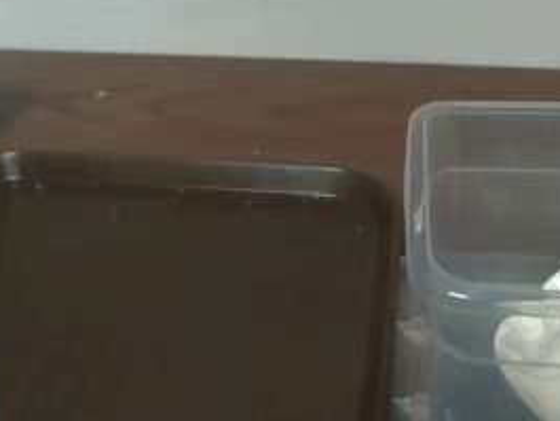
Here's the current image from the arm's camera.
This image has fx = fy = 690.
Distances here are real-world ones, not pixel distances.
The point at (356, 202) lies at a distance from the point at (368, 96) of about 16.2 cm.
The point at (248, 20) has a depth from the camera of 61.2 cm.
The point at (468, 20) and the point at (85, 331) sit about 40.5 cm from each other.
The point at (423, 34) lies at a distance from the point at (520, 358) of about 37.1 cm.
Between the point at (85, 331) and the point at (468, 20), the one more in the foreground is the point at (85, 331).
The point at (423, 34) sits 58.5 cm from the camera.
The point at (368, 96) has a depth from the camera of 55.0 cm.
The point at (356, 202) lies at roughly 41.6 cm from the camera.
